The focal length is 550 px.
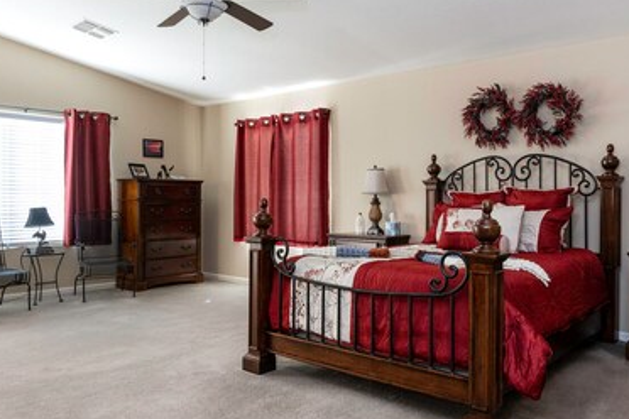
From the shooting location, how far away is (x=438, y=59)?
5.03m

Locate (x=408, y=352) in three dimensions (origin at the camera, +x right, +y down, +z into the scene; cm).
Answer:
(47, 71, 273)

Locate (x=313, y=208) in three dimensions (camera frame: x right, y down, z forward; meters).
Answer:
(0.01, -0.01, 6.18)

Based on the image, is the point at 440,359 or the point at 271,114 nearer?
the point at 440,359

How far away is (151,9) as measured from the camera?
4625 mm

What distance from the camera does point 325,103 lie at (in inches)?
244

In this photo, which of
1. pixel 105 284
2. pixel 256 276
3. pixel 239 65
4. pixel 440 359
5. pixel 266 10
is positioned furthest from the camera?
pixel 105 284

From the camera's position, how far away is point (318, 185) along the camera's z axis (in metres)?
6.13

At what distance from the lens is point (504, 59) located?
4710 millimetres

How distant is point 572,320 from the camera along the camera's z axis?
3.25m

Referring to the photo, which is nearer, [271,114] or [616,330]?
[616,330]

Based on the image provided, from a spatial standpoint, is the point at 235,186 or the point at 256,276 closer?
the point at 256,276

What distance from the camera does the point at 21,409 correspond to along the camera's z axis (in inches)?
118

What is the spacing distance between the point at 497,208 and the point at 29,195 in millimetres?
5035

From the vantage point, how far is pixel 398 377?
9.07ft

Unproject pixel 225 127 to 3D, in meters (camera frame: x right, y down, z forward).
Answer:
(-1.15, -1.09, 7.43)

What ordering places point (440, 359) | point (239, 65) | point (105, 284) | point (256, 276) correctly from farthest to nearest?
point (105, 284), point (239, 65), point (256, 276), point (440, 359)

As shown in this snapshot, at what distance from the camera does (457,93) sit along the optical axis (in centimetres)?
504

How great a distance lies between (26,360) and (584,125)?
14.4ft

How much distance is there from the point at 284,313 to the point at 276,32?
2581 mm

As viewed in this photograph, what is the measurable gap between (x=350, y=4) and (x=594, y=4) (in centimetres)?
169

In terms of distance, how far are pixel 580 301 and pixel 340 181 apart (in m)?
3.17

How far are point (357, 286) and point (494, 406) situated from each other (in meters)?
0.91
